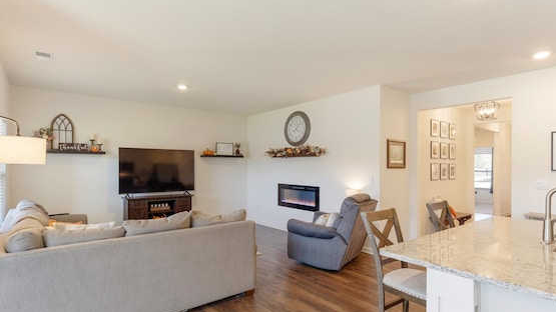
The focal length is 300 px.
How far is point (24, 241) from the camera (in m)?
2.084
